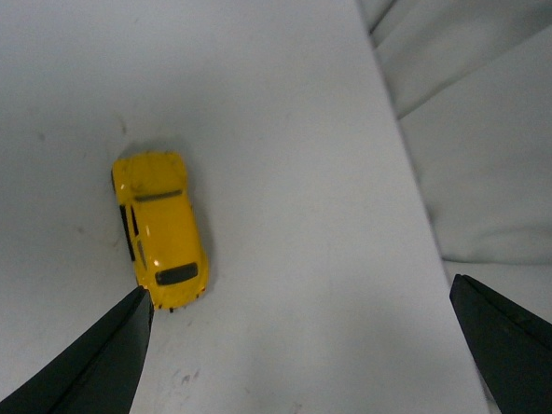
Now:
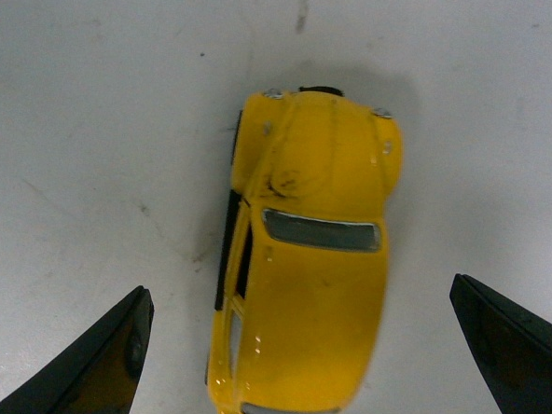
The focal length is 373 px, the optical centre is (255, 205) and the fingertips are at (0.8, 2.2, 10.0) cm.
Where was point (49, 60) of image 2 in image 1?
[10, 181]
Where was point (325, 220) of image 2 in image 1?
[160, 193]
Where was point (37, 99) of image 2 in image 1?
[10, 199]
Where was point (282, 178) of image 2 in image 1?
[136, 184]
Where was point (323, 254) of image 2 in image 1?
[161, 202]
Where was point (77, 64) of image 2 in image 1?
[25, 178]
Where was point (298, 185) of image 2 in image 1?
[144, 185]
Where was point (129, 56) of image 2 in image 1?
[49, 167]
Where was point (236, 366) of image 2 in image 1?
[147, 262]
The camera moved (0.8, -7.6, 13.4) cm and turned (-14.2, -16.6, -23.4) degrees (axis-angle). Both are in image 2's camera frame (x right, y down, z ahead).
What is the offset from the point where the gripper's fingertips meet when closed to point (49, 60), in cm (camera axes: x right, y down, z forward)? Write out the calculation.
In image 1: (10, 181)
Lens distortion: small
With the camera's turn undone = (10, 181) rotated by (14.2, 16.6, 23.4) degrees = (174, 25)
Shift in x = 174 - 49 = 125 px
Pixels from centre = 174 - 255 = -81 px
Depth = (focal length · move right - pixels from centre · move ahead) / shift = (373 · 0.8 - (-81) · 13.4) / 125 = (298.4 - (-1085.4)) / 125 = 1383.8 / 125 = 11.1 cm
Right of the camera = (x - centre x) · depth / focal length = (49 - 255) · 11.1 / 373 = -6.1 cm
Down from the camera = (y - centre y) · depth / focal length = (60 - 205) · 11.1 / 373 = -4.3 cm
Offset = (right, down, depth) - fingertips = (-6.1, -4.3, 11.1) - (0.8, 2.2, 10.0) = (-6.9, -6.5, 1.1) cm
Is that point where the fingertips would close? no
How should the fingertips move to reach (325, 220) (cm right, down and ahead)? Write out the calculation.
In image 1: (160, 193)
Lens distortion: small
With the camera's turn undone = (160, 193) rotated by (14.2, 16.6, 23.4) degrees = (298, 85)
Shift in y = 85 - 220 = -135 px
Pixels from centre = 85 - 205 = -120 px
Depth = (focal length · move down - pixels from centre · move ahead) / shift = (373 · (-7.6) - (-120) · 13.4) / (-135) = (-2834.8 - (-1608)) / (-135) = -1226.8 / (-135) = 9.1 cm
Right of the camera = (x - centre x) · depth / focal length = (325 - 255) · 9.1 / 373 = 1.7 cm
Down from the camera = (y - centre y) · depth / focal length = (220 - 205) · 9.1 / 373 = 0.4 cm
Offset = (right, down, depth) - fingertips = (1.7, 0.4, 9.1) - (0.8, 2.2, 10.0) = (0.9, -1.8, -0.9) cm
Is that point where the fingertips would close? no
